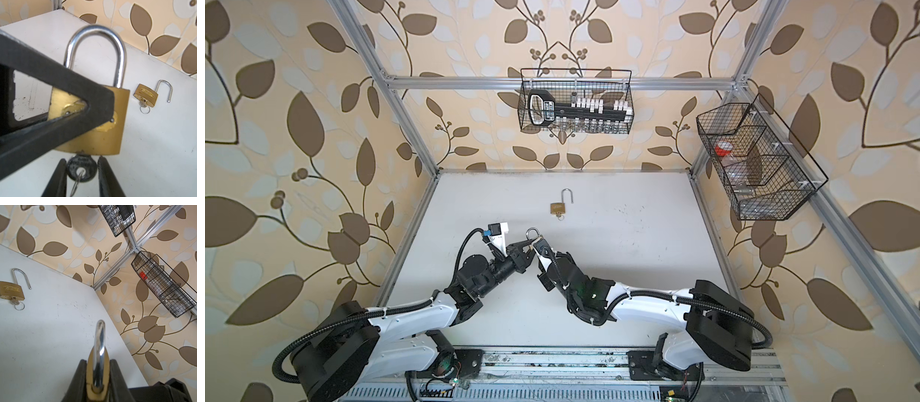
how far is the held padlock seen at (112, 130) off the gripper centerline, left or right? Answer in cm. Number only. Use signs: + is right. +1.9
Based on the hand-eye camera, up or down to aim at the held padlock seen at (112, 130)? up
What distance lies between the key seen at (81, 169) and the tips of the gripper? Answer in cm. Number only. 0.8
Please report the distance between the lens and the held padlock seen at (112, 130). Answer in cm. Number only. 7.9
